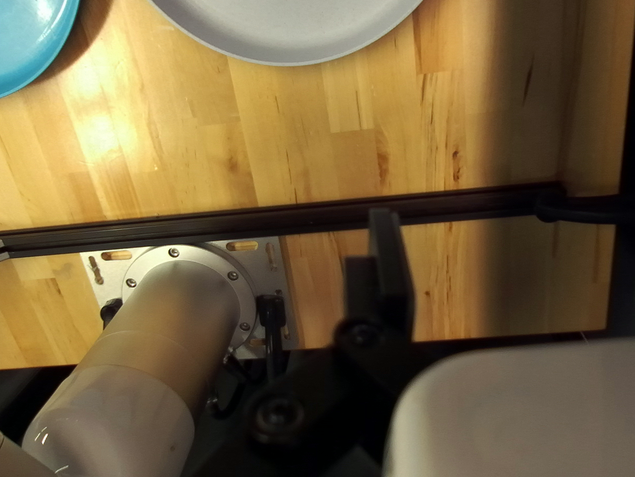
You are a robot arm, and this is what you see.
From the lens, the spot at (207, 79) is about 0.420 m away.
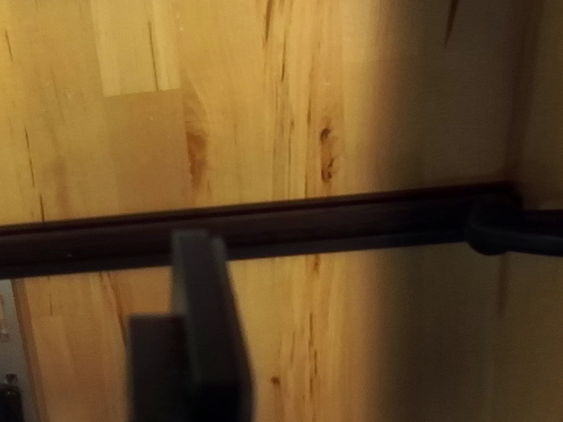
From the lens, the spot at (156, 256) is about 0.446 m away.
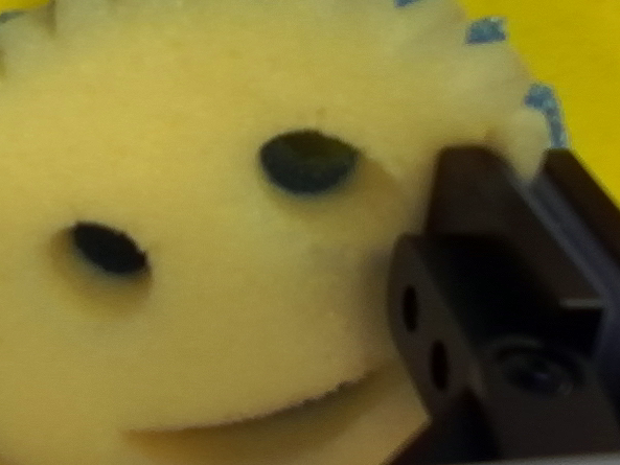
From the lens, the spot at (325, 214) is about 0.165 m away.
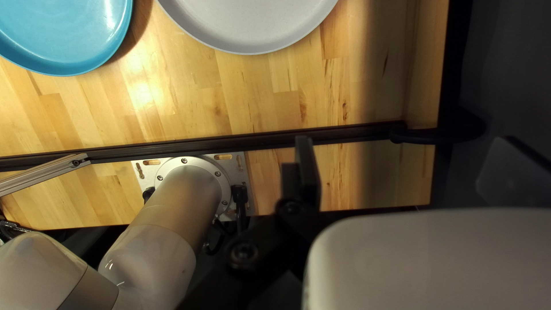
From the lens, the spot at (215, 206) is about 0.448 m away.
